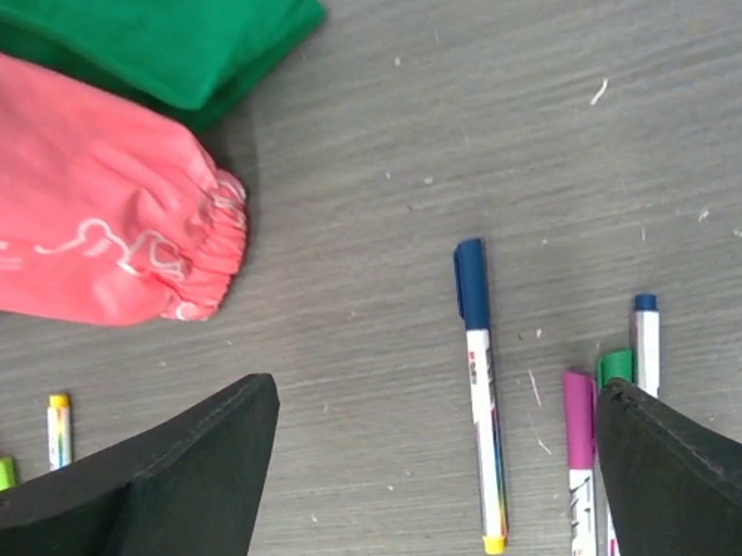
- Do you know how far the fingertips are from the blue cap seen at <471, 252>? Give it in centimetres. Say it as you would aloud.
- fifteen centimetres
